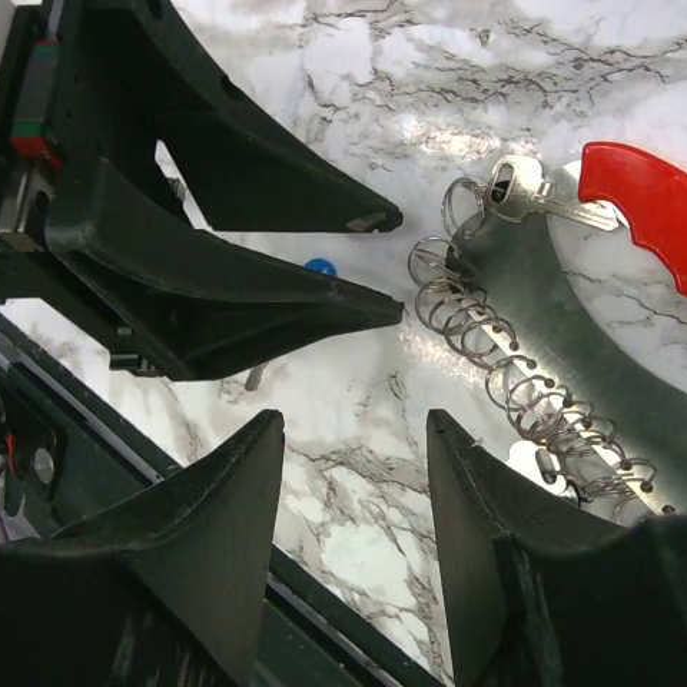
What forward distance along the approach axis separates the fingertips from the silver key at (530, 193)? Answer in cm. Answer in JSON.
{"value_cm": 10.5}
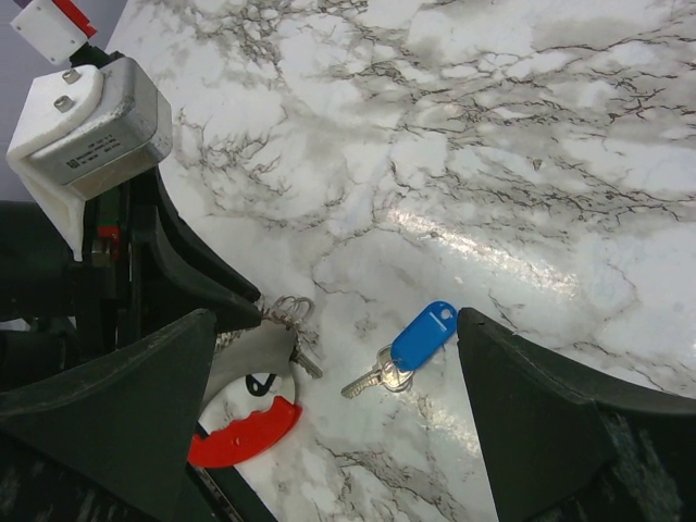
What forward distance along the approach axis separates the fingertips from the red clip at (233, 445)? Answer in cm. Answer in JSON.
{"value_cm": 1.8}
